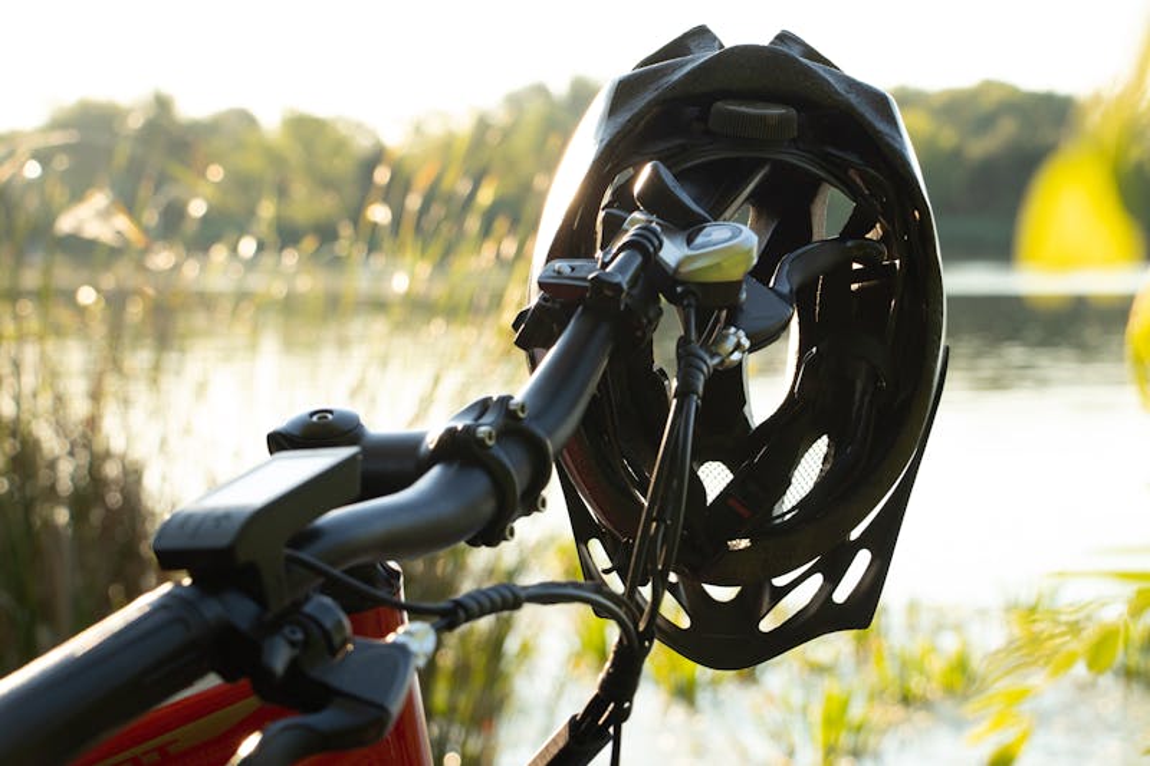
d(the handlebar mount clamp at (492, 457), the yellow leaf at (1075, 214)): 235 mm
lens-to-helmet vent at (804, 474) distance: 1099 mm
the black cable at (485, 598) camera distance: 802 mm
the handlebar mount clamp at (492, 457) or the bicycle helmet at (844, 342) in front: the handlebar mount clamp
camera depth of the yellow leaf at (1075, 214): 739 mm
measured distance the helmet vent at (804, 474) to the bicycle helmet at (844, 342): 71 mm
